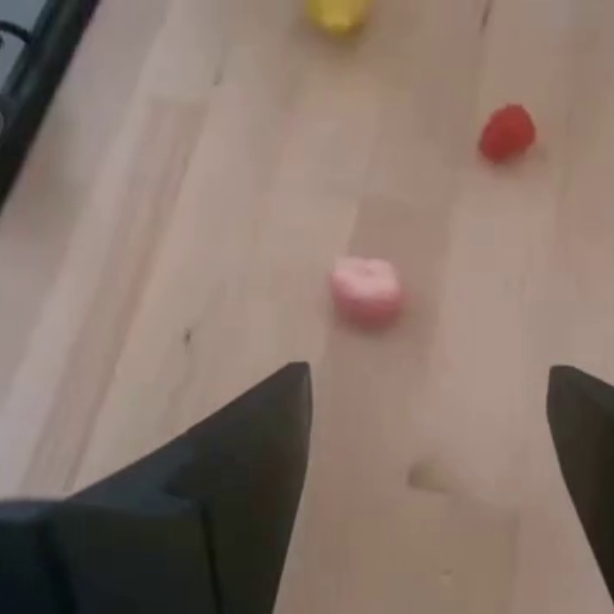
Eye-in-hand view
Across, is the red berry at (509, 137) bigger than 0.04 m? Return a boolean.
false

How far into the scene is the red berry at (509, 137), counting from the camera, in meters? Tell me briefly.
From the viewpoint of this photo, the red berry at (509, 137) is 0.265 m away.

